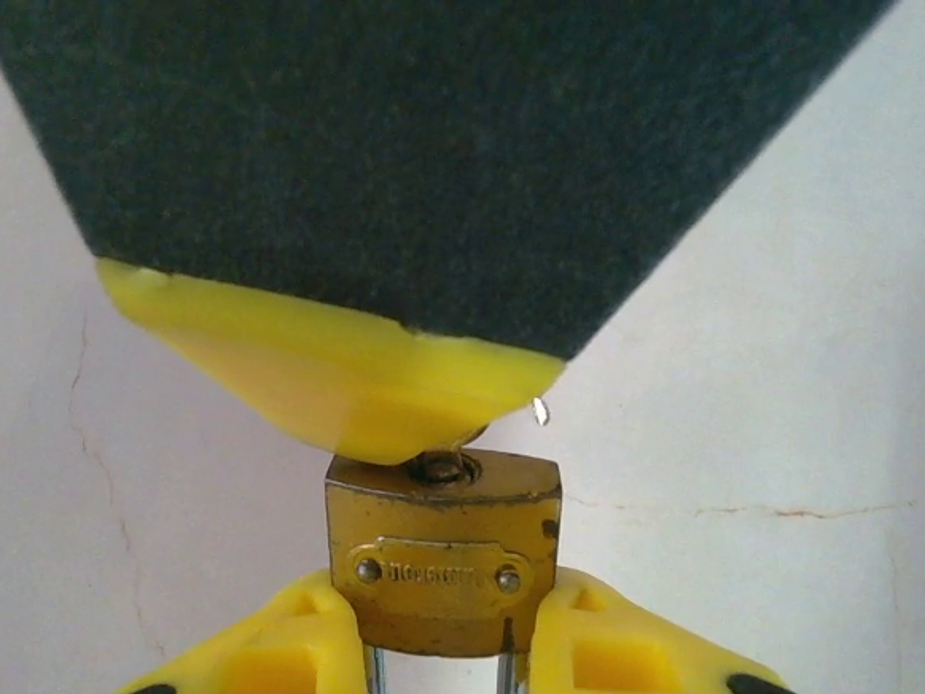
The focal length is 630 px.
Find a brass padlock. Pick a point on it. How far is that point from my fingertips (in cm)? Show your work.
Where the fingertips would meet: pixel (450, 614), depth ≈ 9.4 cm
Brass padlock: pixel (443, 557), depth ≈ 7.7 cm
Forward = object depth - fingertip depth = 7.7 - 9.4 = -1.7 cm
Right of the fingertips ≈ -0.1 cm
Down from the fingertips ≈ -1.3 cm
Distance = sqrt(forward^2 + right^2 + down^2) = sqrt((-1.7)^2 + (-0.1)^2 + (-1.3)^2) = 2.1 cm
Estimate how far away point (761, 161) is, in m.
0.230
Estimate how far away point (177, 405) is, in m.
0.312
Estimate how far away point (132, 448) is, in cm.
31.6
